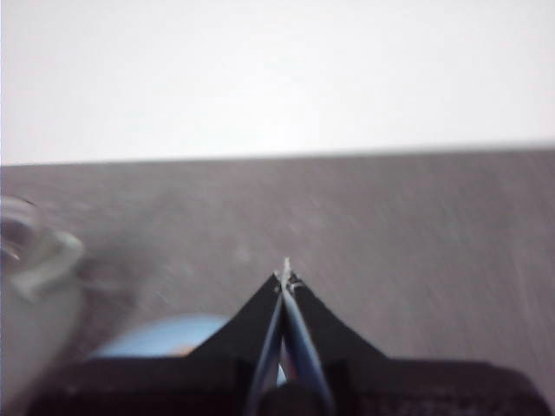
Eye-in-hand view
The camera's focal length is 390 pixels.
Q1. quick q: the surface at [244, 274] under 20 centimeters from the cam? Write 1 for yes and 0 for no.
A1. 0

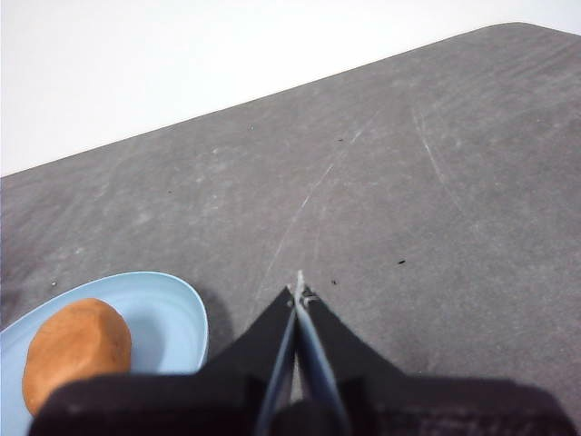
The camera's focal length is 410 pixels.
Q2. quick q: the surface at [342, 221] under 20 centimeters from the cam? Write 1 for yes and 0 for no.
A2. 0

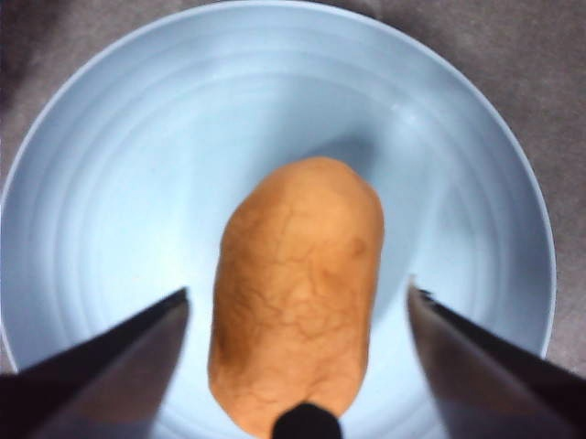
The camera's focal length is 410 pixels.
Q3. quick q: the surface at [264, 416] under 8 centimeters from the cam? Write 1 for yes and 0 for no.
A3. 0

